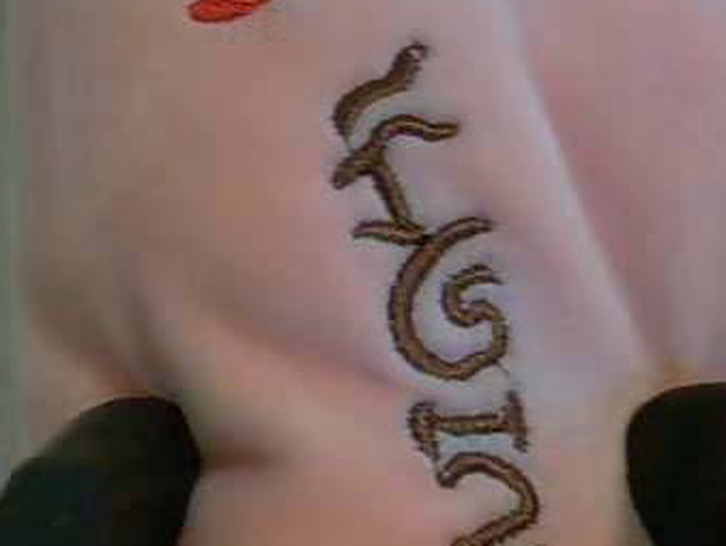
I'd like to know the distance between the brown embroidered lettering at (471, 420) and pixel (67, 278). 2.0 inches.
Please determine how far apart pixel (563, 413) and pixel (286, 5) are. 2.1 inches.
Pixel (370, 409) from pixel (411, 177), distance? 1.0 inches.
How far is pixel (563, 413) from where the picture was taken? 3.6 inches.
